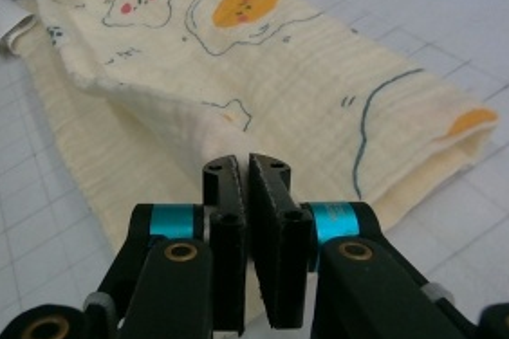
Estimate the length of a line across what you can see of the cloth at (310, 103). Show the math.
Real size ≈ 21.4 cm
Endpoints: (44, 103), (481, 103)
Size in pixels = 481 - 44 = 437 px
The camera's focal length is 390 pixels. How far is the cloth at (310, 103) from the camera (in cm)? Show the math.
Distance from the camera = focal length × real size / size in pixels = 390 × 21.4 / 437 = 19.1 cm
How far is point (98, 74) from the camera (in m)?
0.223
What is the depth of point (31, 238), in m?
0.172
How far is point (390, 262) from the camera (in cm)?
6.4
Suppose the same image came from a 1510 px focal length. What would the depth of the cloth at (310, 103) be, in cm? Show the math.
Distance from the camera = focal length × real size / size in pixels = 1510 × 21.4 / 437 = 73.9 cm
